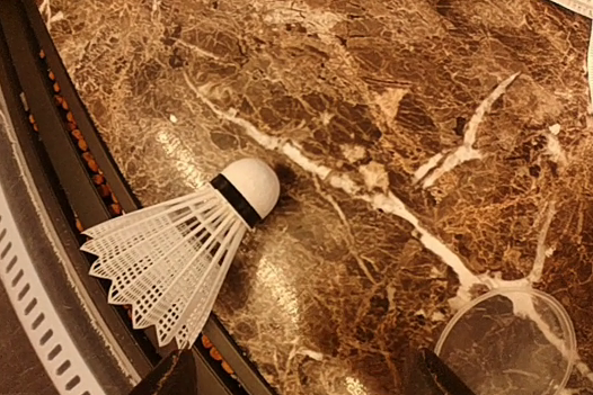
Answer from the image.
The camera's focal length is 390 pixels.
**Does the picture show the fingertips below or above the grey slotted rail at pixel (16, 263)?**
below

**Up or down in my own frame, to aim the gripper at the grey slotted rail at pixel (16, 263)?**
down

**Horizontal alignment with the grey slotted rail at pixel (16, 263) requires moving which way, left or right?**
left

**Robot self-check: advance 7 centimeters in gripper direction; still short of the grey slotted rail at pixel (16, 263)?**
yes

